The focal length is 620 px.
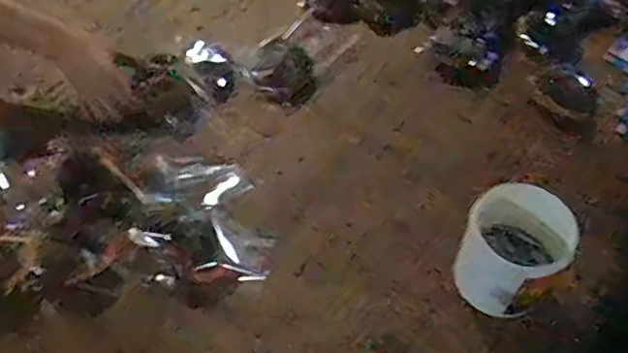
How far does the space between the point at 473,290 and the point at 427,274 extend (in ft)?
0.176

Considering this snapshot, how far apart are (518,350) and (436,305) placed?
97 millimetres

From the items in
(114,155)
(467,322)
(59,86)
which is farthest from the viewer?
(59,86)

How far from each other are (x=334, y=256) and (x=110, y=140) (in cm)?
32.0

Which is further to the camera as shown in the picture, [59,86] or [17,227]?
[59,86]

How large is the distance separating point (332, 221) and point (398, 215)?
81 mm

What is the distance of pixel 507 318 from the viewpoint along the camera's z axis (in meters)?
0.675

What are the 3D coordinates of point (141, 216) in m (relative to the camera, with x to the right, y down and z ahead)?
(-0.206, 0.048, 0.747)

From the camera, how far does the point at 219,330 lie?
0.734 metres

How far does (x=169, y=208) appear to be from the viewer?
0.754m

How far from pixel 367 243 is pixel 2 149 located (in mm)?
460

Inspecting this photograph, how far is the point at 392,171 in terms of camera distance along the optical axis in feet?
2.456

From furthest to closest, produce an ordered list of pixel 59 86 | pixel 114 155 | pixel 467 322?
pixel 59 86 > pixel 114 155 > pixel 467 322

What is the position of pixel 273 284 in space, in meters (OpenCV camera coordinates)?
(-0.048, 0.130, 0.751)

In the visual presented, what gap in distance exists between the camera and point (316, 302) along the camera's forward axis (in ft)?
2.444

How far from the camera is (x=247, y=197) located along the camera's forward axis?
77.7 cm

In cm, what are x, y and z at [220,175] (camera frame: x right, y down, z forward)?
(-11.8, -0.2, 78.6)

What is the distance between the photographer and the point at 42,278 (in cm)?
70.1

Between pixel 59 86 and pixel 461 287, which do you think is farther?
pixel 59 86

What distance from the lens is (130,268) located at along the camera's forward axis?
2.397ft

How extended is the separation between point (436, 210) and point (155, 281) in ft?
1.104

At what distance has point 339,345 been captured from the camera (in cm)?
72.3

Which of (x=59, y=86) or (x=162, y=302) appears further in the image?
(x=59, y=86)
